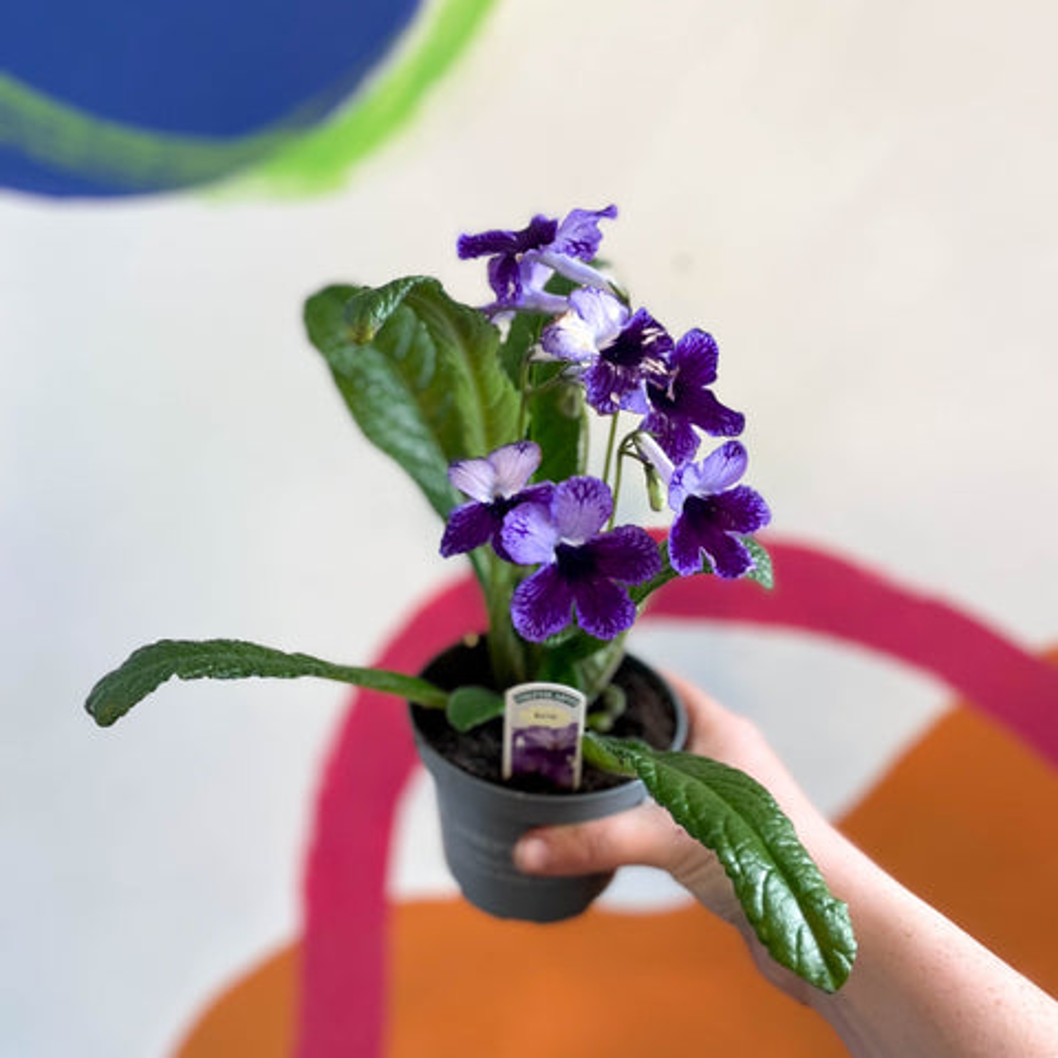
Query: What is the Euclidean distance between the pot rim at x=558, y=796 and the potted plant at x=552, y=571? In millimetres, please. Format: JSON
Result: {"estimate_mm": 95}
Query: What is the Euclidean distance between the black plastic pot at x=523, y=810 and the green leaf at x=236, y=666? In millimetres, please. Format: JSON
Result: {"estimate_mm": 113}
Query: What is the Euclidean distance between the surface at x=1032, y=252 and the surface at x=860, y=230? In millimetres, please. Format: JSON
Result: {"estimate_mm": 77}
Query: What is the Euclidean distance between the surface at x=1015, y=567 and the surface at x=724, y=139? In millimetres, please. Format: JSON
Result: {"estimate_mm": 233}
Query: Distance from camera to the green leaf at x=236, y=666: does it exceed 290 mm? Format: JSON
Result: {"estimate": true}
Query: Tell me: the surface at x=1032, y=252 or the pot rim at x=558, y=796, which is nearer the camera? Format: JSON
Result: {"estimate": "pot rim at x=558, y=796"}
